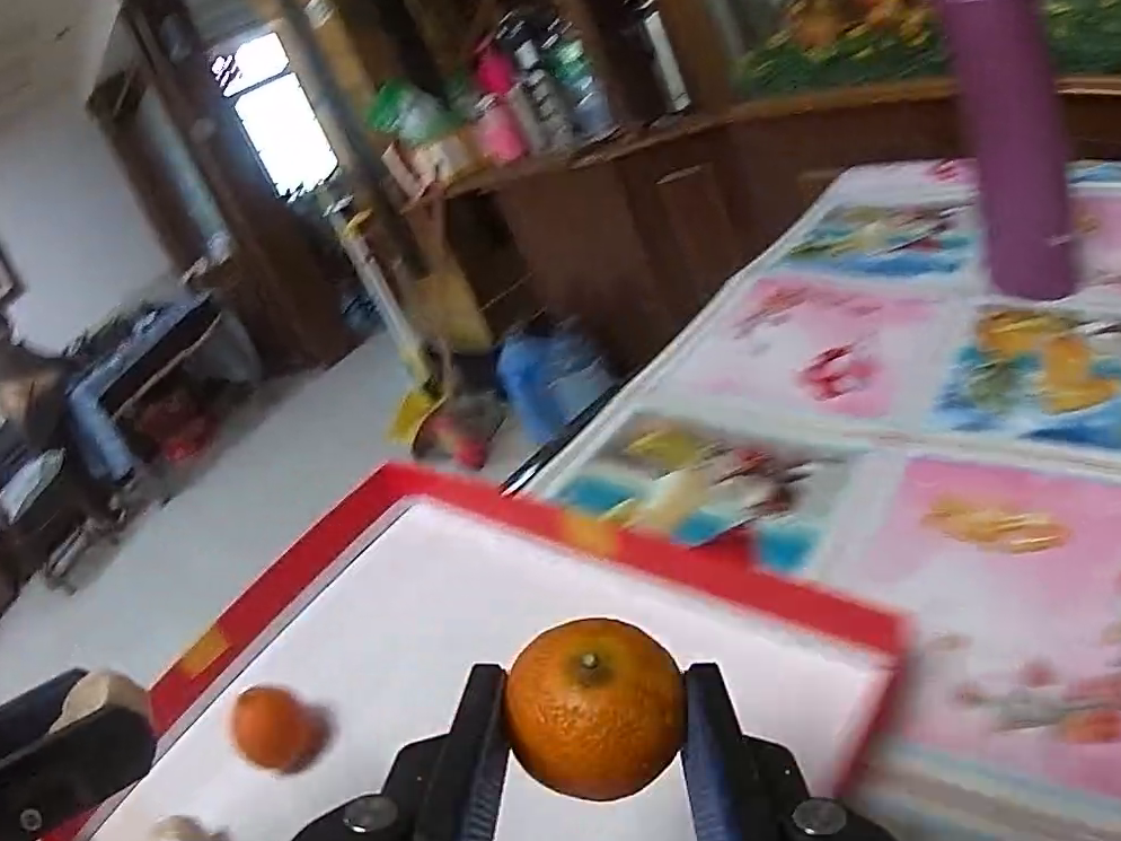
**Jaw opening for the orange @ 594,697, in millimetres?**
28

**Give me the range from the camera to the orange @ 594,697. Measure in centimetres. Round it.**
10

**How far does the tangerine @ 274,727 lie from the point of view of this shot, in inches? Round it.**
9

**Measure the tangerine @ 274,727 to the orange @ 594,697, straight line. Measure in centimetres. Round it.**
18

